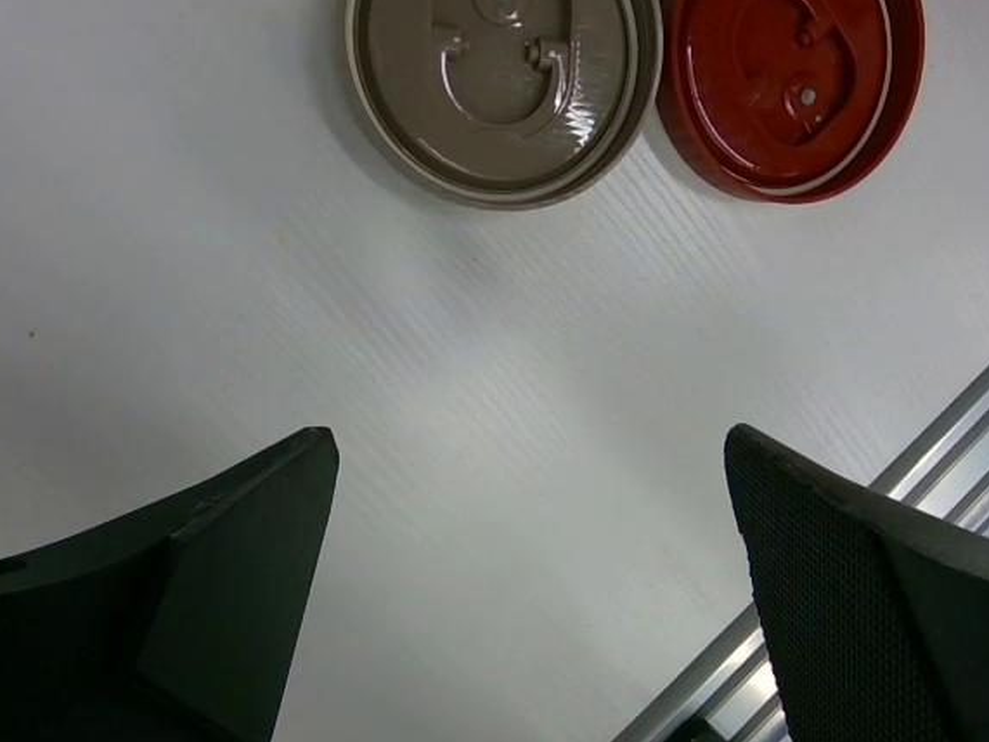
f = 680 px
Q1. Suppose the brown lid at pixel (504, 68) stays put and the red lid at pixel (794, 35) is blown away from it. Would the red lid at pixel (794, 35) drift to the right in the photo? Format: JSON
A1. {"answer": "yes"}

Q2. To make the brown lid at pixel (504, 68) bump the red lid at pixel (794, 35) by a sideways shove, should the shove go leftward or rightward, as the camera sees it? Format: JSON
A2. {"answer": "rightward"}

